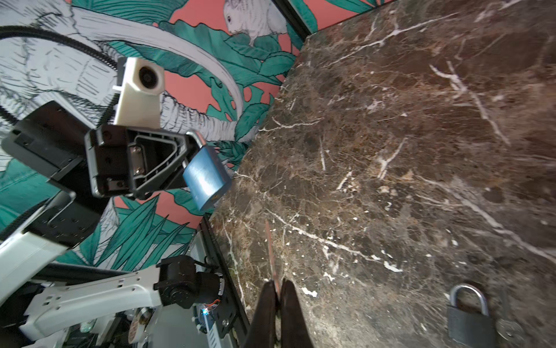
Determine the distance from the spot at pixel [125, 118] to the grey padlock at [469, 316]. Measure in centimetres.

40.0

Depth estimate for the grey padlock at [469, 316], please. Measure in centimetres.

18.2

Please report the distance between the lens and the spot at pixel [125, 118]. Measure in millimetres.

220

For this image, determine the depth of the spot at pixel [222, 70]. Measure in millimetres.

630

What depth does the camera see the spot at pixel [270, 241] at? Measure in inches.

16.7

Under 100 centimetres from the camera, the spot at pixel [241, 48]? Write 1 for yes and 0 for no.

1

